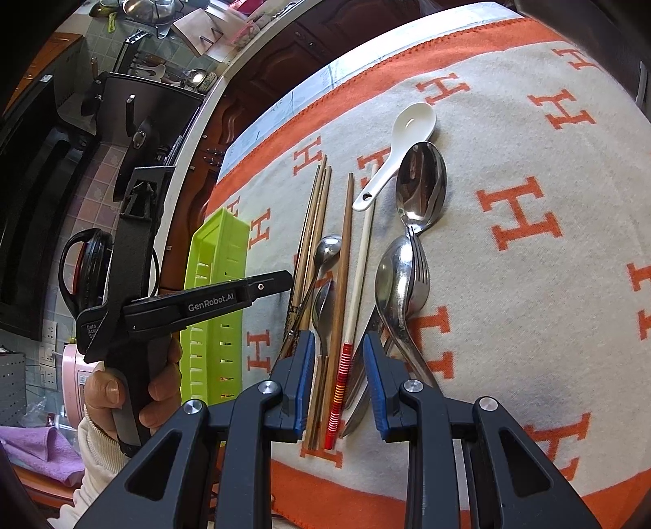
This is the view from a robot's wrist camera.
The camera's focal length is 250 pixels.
In this picture, how far from the camera is the point at (475, 353)? 13 cm
How far does the red-striped chopstick at pixel (340, 387) lie from the point of view of this shot? 17 cm
Estimate how far from the lens the point at (315, 300) is. 21 cm
